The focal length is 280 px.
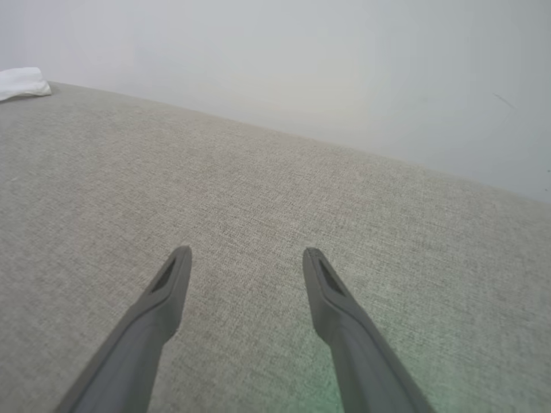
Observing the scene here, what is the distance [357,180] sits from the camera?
220 millimetres

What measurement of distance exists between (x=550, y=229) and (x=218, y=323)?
0.738ft

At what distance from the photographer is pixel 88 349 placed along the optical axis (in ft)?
0.358

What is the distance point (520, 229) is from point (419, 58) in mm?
208

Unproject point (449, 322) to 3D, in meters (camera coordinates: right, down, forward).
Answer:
(0.078, 0.052, 0.135)

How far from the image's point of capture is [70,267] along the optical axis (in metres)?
0.137

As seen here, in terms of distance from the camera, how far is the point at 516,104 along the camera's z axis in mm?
305

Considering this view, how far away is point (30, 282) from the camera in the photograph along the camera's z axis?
129 millimetres

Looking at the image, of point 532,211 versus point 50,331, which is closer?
point 50,331

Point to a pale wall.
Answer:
(279, 69)

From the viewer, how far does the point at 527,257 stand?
0.176 meters

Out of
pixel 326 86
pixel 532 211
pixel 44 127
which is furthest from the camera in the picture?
pixel 326 86

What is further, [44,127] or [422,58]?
[422,58]

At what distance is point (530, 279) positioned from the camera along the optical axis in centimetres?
16.2

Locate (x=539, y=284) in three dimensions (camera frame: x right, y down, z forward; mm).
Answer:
(140, 41, 160)

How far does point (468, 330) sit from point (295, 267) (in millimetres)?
80

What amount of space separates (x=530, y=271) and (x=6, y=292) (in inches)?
10.91

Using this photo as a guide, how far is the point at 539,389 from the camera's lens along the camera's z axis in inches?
4.58
